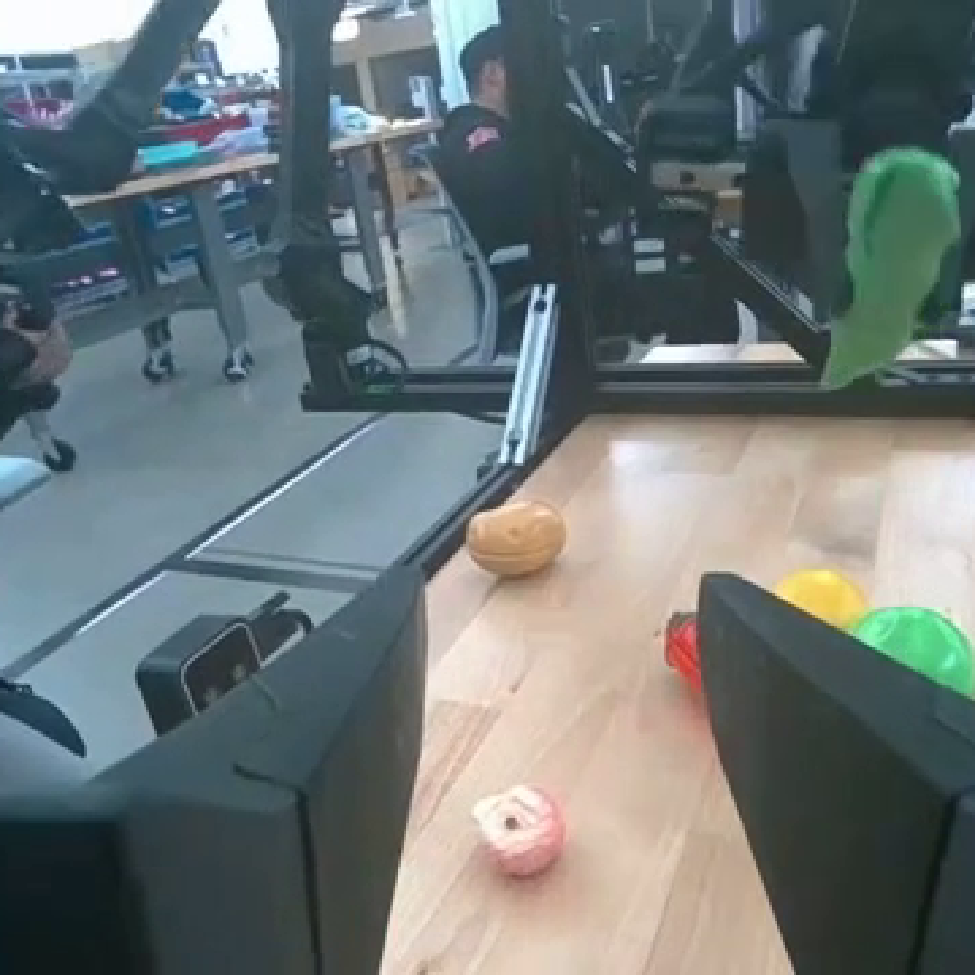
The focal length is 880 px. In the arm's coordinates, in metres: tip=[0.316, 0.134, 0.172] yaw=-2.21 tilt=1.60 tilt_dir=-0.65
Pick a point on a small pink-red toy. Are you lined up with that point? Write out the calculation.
Small pink-red toy: pixel (518, 816)
Going straight down, the gripper lands: below the image
Offset right in the image: about -0.022 m
Offset up in the image: about 0.150 m
Image right, in the arm's axes = (cos(yaw), sin(yaw)) = (cos(-2.21), sin(-2.21)) = (-0.597, -0.803)
Image up, in the arm's axes = (-sin(yaw), cos(yaw)) = (0.803, -0.597)
Move = offset right * image right + offset up * image up = -0.022 * (-0.597, -0.803) + 0.150 * (0.803, -0.597) = (0.134, -0.072) m
Goal = tip + move = (0.316, 0.134) + (0.134, -0.072) = (0.450, 0.062) m
Length of the move = sqrt(0.134^2 + (-0.072)^2) = 0.152 m
Lined up (within 0.02 m)? 0.152 >= 0.02, so no
